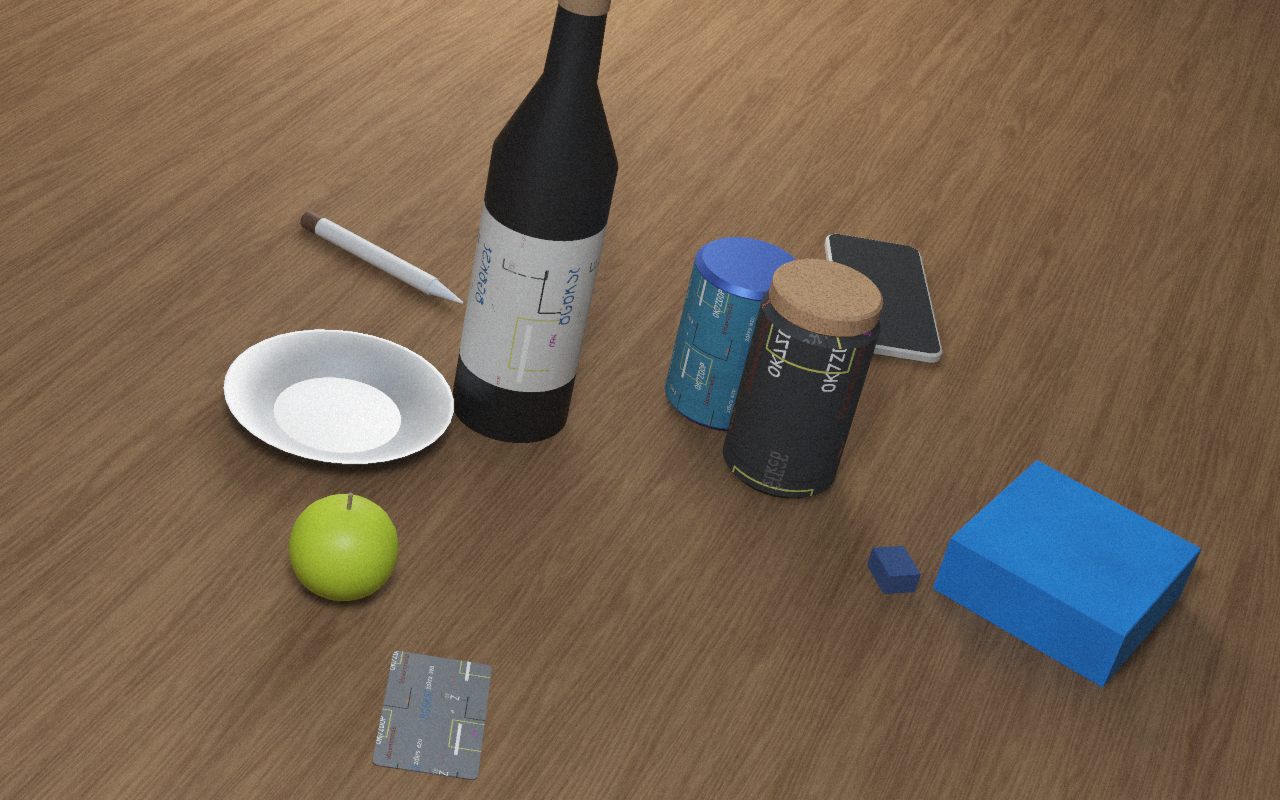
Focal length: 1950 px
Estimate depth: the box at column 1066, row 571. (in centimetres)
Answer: About 116.0 cm.
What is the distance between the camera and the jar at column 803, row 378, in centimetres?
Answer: Close to 117.9 cm.
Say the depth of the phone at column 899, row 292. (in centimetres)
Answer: I'd say 146.5 cm.
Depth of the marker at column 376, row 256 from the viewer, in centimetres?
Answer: Depth: 136.4 cm.
